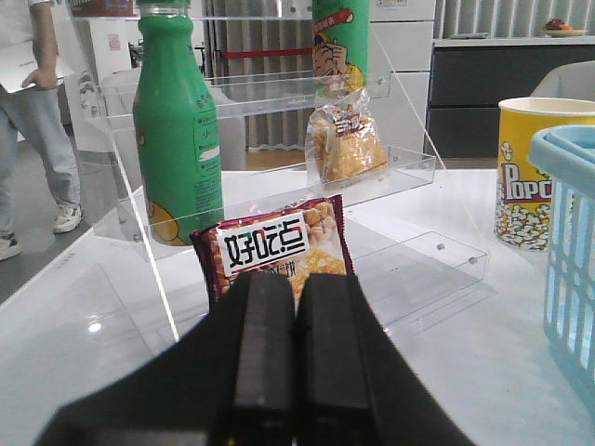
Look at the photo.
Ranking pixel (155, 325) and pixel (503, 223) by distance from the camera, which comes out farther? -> pixel (503, 223)
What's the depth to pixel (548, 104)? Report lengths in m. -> approximately 0.59m
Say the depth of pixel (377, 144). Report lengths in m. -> approximately 0.51m
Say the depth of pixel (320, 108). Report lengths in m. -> approximately 0.49m
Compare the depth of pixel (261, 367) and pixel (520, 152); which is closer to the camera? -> pixel (261, 367)
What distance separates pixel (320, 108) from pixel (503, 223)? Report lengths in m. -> approximately 0.30m
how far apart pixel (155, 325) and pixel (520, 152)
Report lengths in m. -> approximately 0.45m
